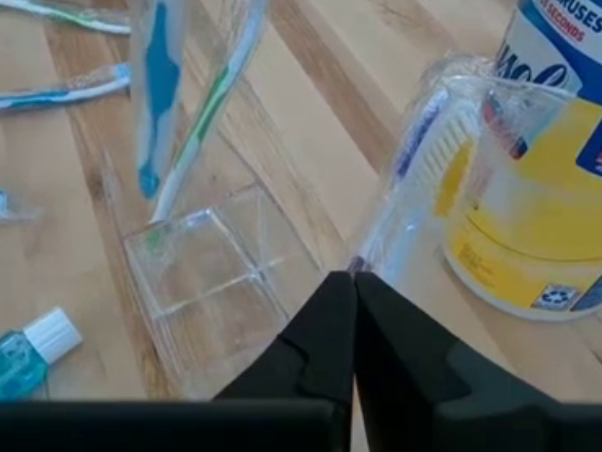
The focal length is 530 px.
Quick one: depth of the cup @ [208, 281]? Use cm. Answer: 30.1
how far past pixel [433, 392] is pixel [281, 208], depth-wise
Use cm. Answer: 26.9
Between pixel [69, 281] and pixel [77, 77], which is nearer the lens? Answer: pixel [69, 281]
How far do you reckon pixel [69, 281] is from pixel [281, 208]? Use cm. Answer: 12.9
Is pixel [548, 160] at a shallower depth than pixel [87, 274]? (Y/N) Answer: Y
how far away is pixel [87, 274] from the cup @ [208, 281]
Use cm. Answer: 6.9
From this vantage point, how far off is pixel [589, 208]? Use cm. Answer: 20.7
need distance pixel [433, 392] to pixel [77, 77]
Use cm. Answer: 40.4
